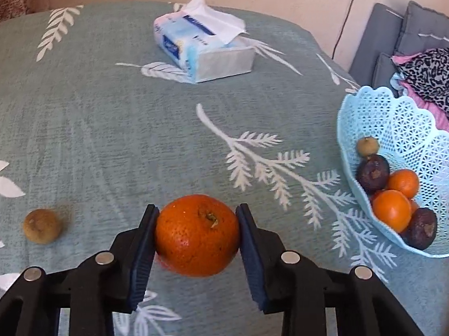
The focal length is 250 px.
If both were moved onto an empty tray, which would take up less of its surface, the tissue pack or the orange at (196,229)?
the orange
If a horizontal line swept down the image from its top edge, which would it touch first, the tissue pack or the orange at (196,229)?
the tissue pack
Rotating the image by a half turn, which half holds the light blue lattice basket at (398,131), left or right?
left
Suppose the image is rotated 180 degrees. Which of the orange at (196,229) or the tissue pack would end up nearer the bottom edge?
the tissue pack
